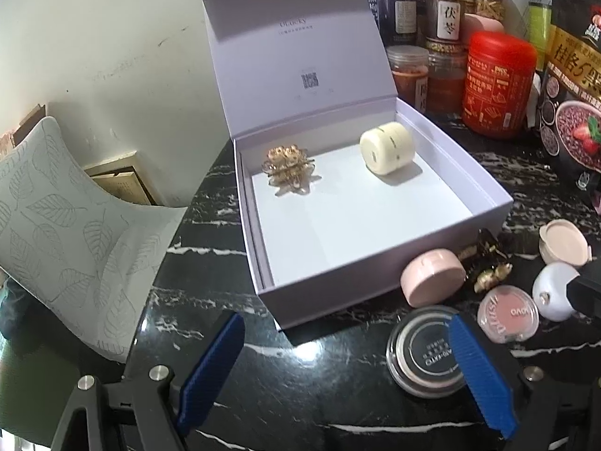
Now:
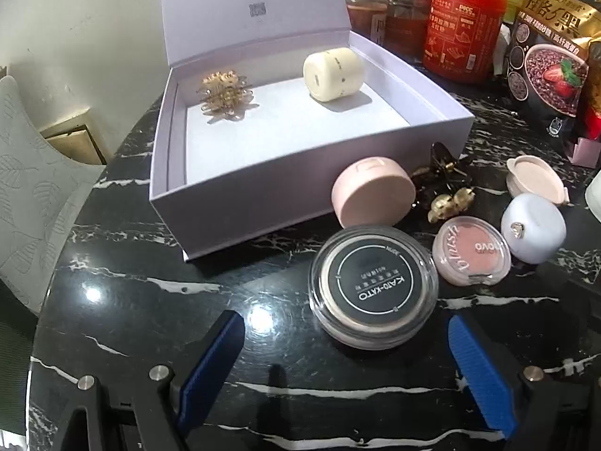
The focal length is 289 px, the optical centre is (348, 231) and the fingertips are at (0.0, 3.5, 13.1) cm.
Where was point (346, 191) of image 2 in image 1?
[414, 281]
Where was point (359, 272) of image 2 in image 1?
[425, 344]
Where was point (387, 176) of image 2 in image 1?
[446, 269]
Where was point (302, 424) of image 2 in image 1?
out of view
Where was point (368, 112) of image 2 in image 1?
[421, 184]
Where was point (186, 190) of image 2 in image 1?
[288, 286]
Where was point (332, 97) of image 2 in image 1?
[388, 171]
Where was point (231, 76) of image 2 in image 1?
[294, 151]
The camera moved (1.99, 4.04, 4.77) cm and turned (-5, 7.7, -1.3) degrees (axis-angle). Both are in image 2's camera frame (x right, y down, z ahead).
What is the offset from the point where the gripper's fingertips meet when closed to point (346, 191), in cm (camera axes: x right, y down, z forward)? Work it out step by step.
In image 1: (414, 281)
Lens distortion: small
With the camera's turn undone = (414, 281) rotated by (5, -7.7, 1.3) degrees = (373, 256)
Parallax in y = 256 - 191 = 65 px
Pixels from centre = 256 - 231 = 25 px
Depth = (focal length · move down - pixels from centre · move ahead) / parallax = (289 · 4.04 - 25 · 4.77) / 65 = (1167.56 - 119.25) / 65 = 1048.31 / 65 = 16.1 cm
Right of the camera = (x - centre x) · depth / focal length = (346 - 348) · 16.1 / 289 = -0.1 cm
Down from the camera = (y - centre y) · depth / focal length = (191 - 231) · 16.1 / 289 = -2.2 cm
From the fingertips = (right, down, depth) - fingertips = (-0.1, -2.2, 16.1) - (0.0, 3.5, 13.1) = (-0.1, -5.7, 3.0) cm
Between the fingers? no
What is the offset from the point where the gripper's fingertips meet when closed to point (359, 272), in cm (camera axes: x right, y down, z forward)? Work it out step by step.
In image 1: (425, 344)
Lens distortion: too large to triangulate
Depth by eye ≈ 14.2 cm
Right of the camera = (x - centre x) · depth / focal length = (359 - 348) · 14.2 / 289 = 0.5 cm
Down from the camera = (y - centre y) · depth / focal length = (272 - 231) · 14.2 / 289 = 2.0 cm
From the fingertips = (right, down, depth) - fingertips = (0.5, 2.0, 14.2) - (0.0, 3.5, 13.1) = (0.5, -1.5, 1.1) cm
Between the fingers? maybe
